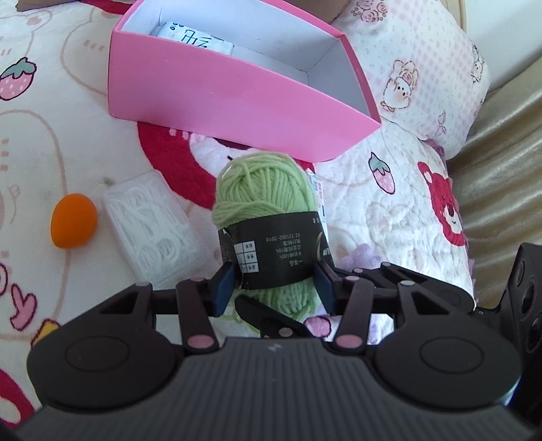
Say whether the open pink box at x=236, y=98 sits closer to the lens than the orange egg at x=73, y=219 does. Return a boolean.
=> False
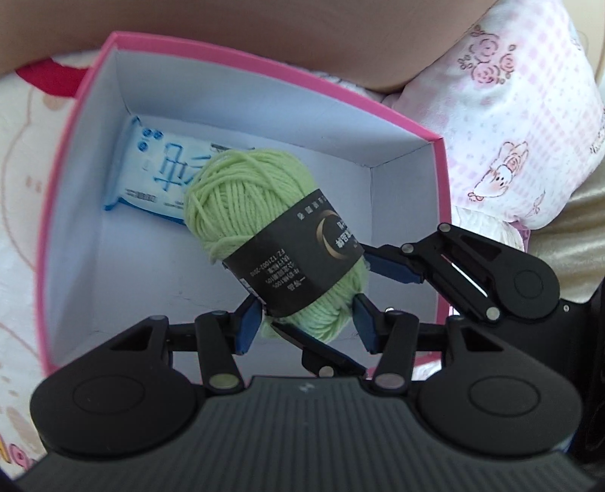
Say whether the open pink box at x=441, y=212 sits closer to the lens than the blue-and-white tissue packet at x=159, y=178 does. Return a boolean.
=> False
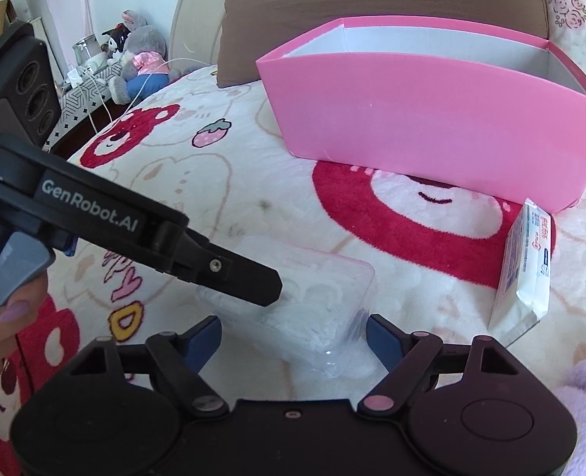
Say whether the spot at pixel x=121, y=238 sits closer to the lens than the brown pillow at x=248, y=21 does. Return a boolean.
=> True
